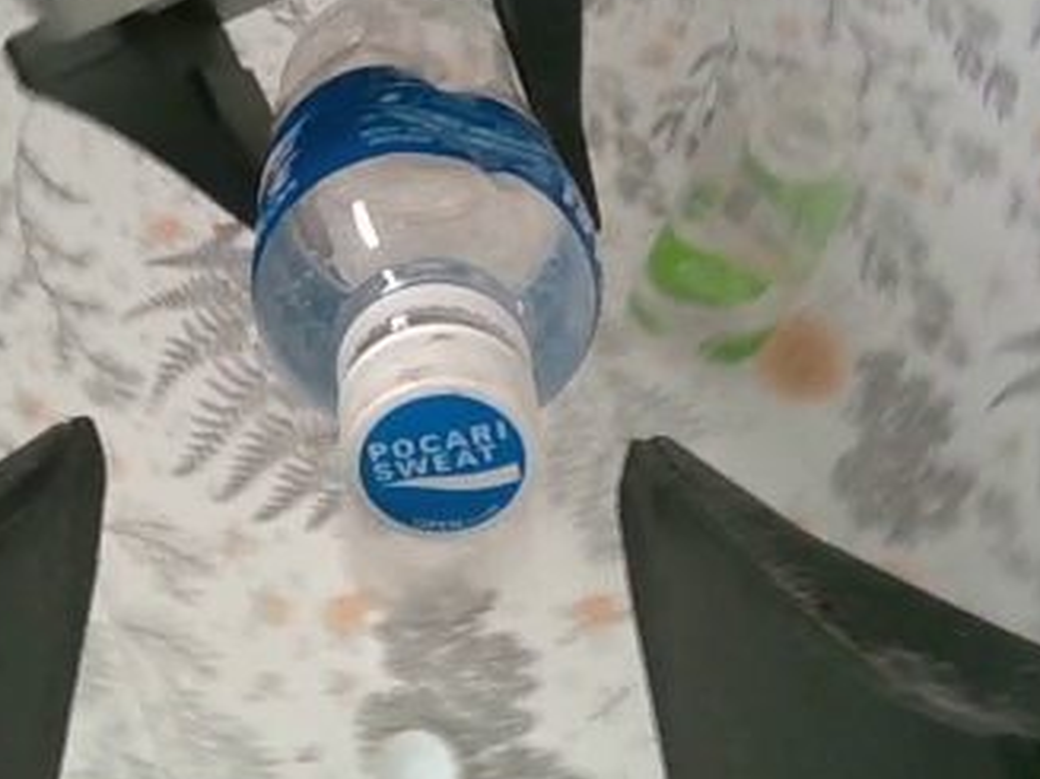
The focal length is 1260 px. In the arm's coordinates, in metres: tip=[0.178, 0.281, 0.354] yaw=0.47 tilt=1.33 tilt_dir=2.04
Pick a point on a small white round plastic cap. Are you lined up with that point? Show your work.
Small white round plastic cap: at (443, 392)
Where the gripper would land if lowered straight down: (334, 774)
Gap right in the image ≈ 0.013 m
Gap up in the image ≈ 0.019 m
Image right, in the arm's axes = (cos(yaw), sin(yaw)) = (cos(0.47), sin(0.47)) = (0.892, 0.453)
Image up, in the arm's axes = (-sin(yaw), cos(yaw)) = (-0.453, 0.892)
Move = gap right × image right + gap up × image up = 0.013 × (0.892, 0.453) + 0.019 × (-0.453, 0.892) = (0.003, 0.023) m
Goal = tip + move = (0.178, 0.281) + (0.003, 0.023) = (0.181, 0.304) m
Distance to move = √(0.003² + 0.023²) = 0.023 m
Lined up (within 0.02 m)? 0.023 ≥ 0.02, so no
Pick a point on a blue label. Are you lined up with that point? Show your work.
Blue label: at (443, 456)
Where the gripper would land if lowered straight down: (334, 774)
Gap right in the image ≈ 0.013 m
Gap up in the image ≈ 0.012 m
Image right, in the arm's axes = (cos(yaw), sin(yaw)) = (cos(0.47), sin(0.47)) = (0.892, 0.453)
Image up, in the arm's axes = (-sin(yaw), cos(yaw)) = (-0.453, 0.892)
Move = gap right × image right + gap up × image up = 0.013 × (0.892, 0.453) + 0.012 × (-0.453, 0.892) = (0.006, 0.017) m
Goal = tip + move = (0.178, 0.281) + (0.006, 0.017) = (0.184, 0.298) m
Distance to move = √(0.006² + 0.017²) = 0.018 m
Lined up (within 0.02 m)? 0.018 < 0.02, so yes
